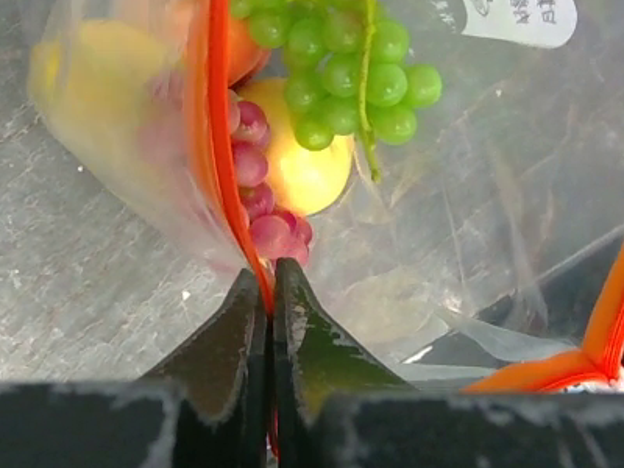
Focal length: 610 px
Between the point at (280, 138) and the point at (503, 102), the one more in the foreground is the point at (280, 138).
Measured from the camera, the point at (526, 142) is forty-five centimetres away.
In this image, the depth of the point at (524, 308) is roughly forty-eight centimetres.
Looking at the point at (524, 406) and the point at (492, 148), the camera sits closer to the point at (524, 406).
The camera is separated from the point at (350, 372) by eight centimetres.
Between the point at (280, 138) and the point at (524, 308), the distance is twenty-nine centimetres.
